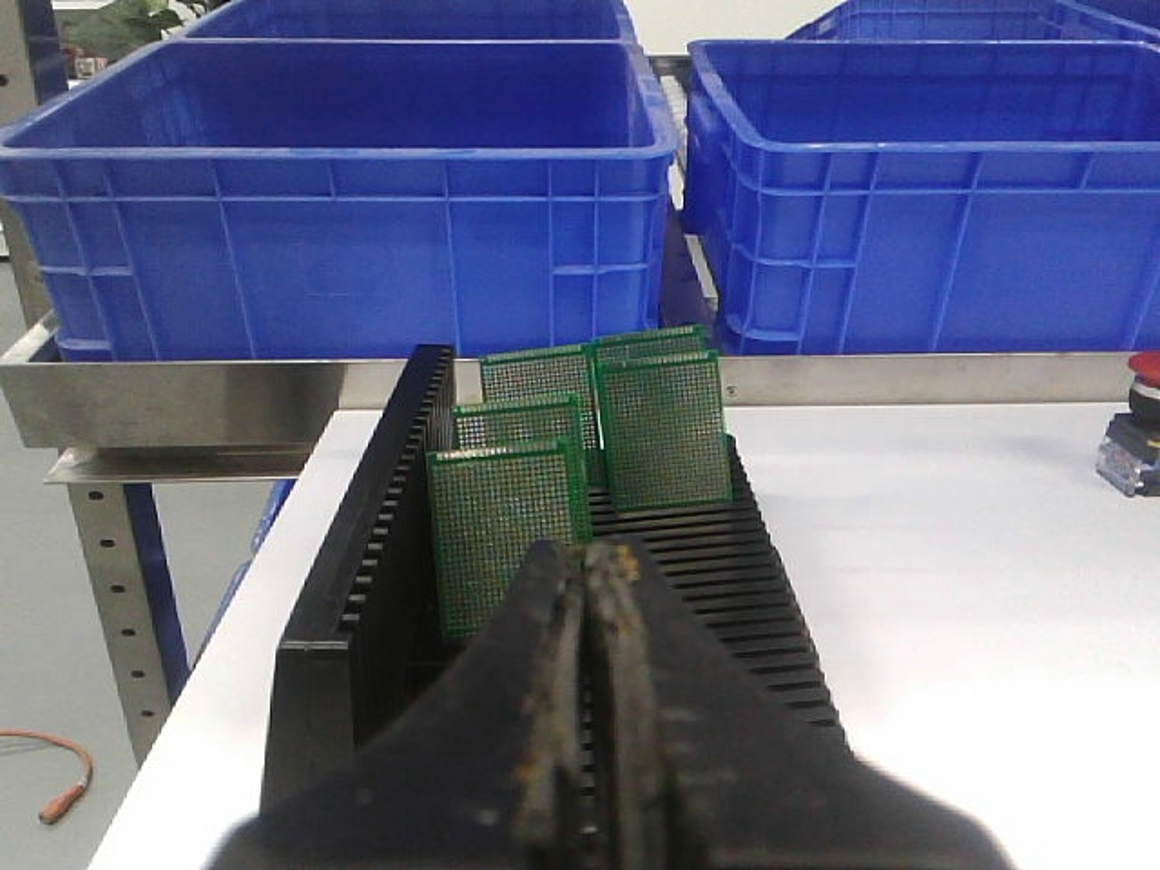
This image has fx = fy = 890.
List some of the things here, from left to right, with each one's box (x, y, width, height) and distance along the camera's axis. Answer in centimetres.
1. blue plastic crate: [0, 40, 676, 319]; 55.0 cm
2. orange cable: [0, 729, 94, 96]; 125.7 cm
3. black slotted rack: [591, 439, 254, 301]; 39.7 cm
4. blue plastic crate: [685, 42, 475, 311]; 56.4 cm

